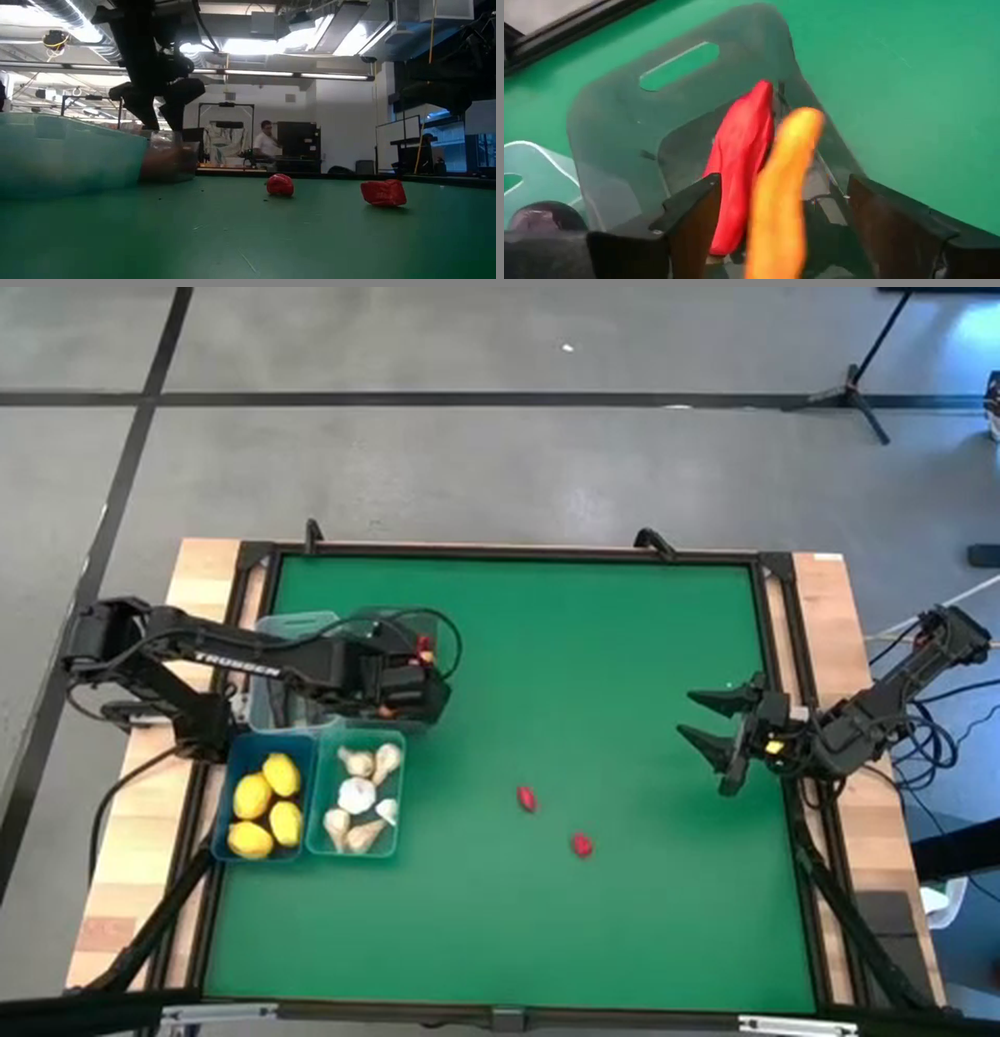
Q1. Distance, please: fingertips to the red pepper @ (740, 167). Report lengths in centimetres.
A1. 4.1

Q2. How far do I shift left or right to line up with the orange carrot @ (783, 193)? Report lengths in centimetres.
A2. right by 0.5

Q3. From the camera, how far is the orange carrot @ (783, 193)? Report lengths in centimetres.
A3. 13.4

